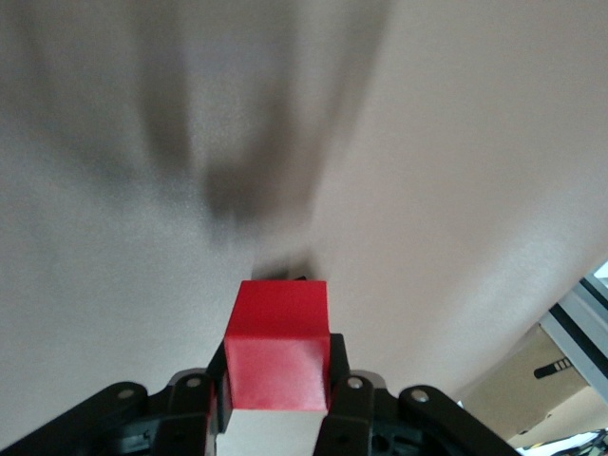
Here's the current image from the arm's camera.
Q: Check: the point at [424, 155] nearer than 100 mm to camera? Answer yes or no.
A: No
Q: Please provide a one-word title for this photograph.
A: Grasp
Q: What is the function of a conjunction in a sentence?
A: A conjunction joins words, phrases or clauses together.
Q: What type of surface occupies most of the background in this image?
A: Most of the background is a plain, pale grey surface with soft shadows on it.
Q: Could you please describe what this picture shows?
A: The picture shows a red block held between the black jaws of a gripper in front of a plain, pale surface, with part of a metallic bar visible at the right edge.
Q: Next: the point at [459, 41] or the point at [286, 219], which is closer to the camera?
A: point at [459, 41]
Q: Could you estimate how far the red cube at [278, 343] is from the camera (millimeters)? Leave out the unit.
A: 123
